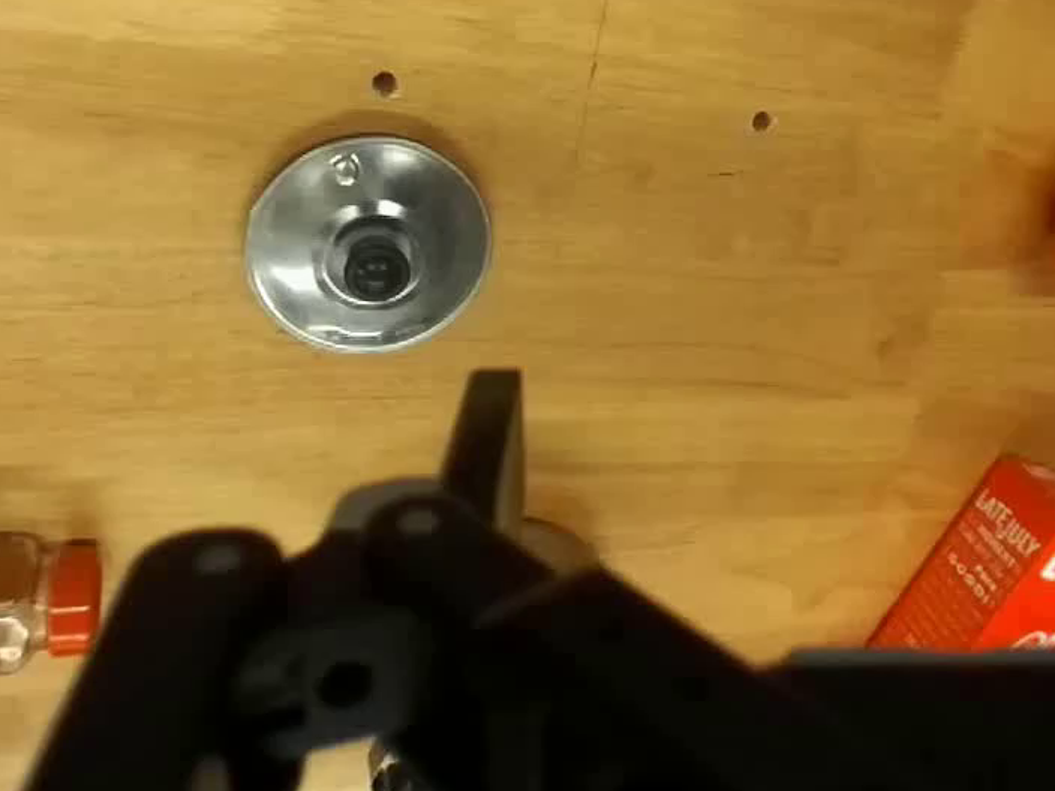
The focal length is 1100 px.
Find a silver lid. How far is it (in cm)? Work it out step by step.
Pixel: (366, 241)
Opposite edges: (246, 244), (489, 244)
Apparent size = 489 - 246 = 243 px
True size ≈ 9.3 cm
Distance = focal length * true size / apparent size = 1100 * 9.3 / 243 = 42.1 cm
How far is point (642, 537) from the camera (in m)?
0.570
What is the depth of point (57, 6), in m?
0.365
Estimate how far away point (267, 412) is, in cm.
46.5
